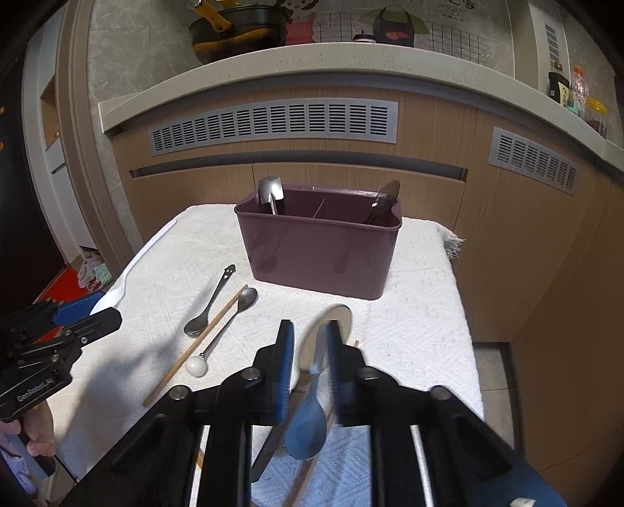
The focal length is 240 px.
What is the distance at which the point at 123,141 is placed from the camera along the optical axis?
0.474 m

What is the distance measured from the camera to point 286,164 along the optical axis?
453 millimetres

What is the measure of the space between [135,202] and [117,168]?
0.138 meters

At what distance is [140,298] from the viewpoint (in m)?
0.297

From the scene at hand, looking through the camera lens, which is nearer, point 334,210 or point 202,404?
point 202,404

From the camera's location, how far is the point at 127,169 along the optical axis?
53.5 centimetres

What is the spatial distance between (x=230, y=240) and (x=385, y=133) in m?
0.336

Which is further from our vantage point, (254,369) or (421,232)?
(421,232)

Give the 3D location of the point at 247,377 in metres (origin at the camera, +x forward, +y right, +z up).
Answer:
(0.077, -0.023, -0.040)

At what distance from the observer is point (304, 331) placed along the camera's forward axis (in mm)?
258

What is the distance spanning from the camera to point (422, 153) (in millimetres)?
372

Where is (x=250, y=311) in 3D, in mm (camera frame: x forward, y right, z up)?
(282, -72, -57)

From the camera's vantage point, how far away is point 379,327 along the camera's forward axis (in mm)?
256

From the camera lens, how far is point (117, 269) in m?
0.650

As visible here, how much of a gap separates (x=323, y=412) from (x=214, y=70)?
0.556 meters

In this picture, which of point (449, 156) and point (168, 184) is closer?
point (449, 156)

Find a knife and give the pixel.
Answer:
[312, 347]

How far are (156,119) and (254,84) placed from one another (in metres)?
0.288
